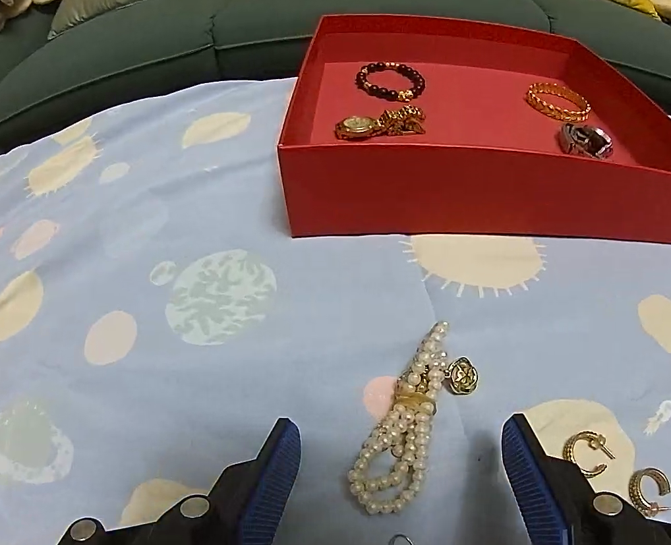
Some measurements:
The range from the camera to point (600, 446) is 4.5 inches.
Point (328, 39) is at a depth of 12.7 inches.
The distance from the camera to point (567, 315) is 6.0 inches.
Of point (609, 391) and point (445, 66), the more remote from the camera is point (445, 66).
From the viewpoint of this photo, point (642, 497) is 3.8 inches away.
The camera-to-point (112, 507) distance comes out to 4.5 inches.
